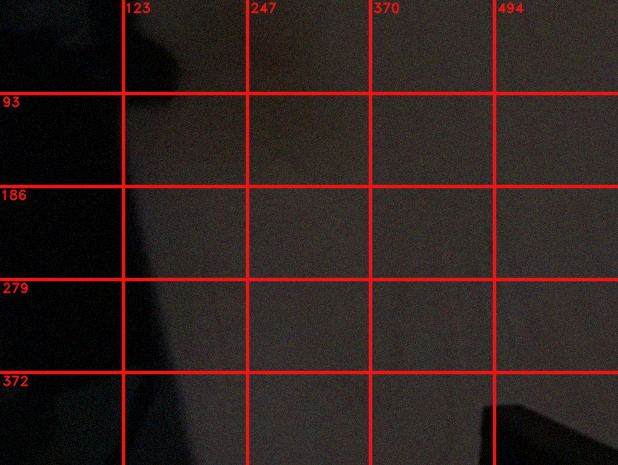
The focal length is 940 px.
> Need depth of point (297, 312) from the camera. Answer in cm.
approximately 19.4 cm
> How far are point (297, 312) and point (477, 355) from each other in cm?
approximately 3.6 cm
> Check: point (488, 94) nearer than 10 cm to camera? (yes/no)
no
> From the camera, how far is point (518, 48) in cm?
approximately 21.2 cm
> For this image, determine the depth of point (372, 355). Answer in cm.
approximately 19.0 cm
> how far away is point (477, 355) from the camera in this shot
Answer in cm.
approximately 18.8 cm
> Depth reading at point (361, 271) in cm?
approximately 19.7 cm
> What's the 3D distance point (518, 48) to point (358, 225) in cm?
approximately 5.2 cm
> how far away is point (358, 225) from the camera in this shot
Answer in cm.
approximately 20.0 cm
